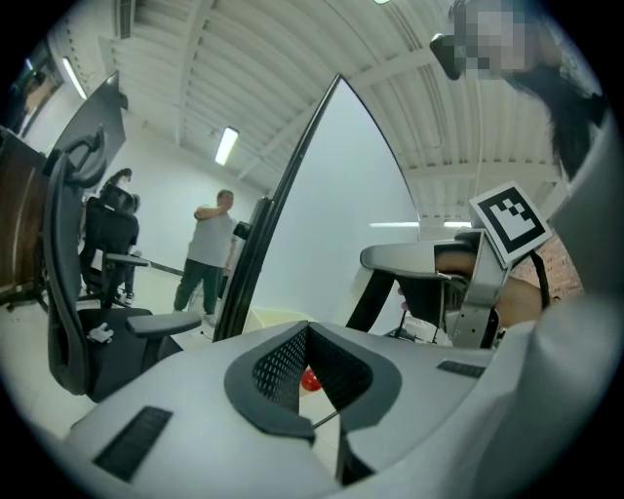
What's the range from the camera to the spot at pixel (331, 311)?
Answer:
14.2 inches
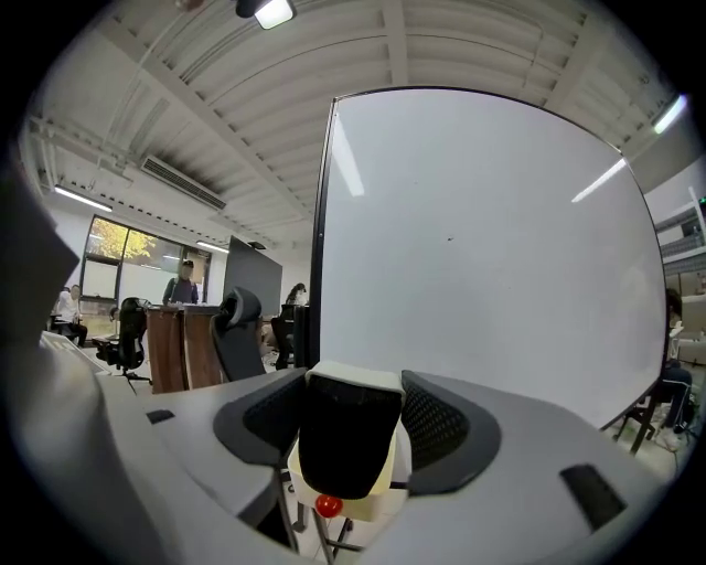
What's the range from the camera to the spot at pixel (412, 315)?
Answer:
8.6 inches
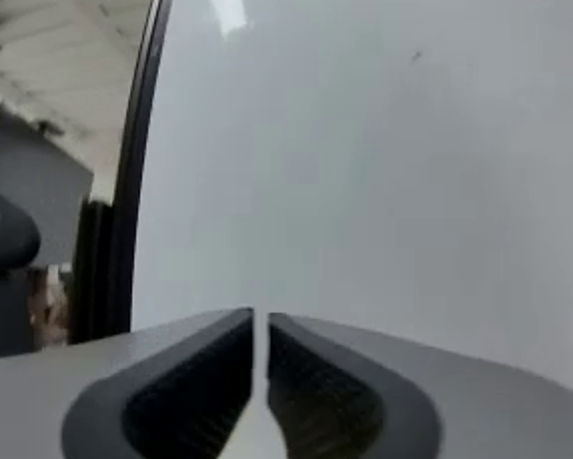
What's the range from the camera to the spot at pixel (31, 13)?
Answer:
58.1 inches
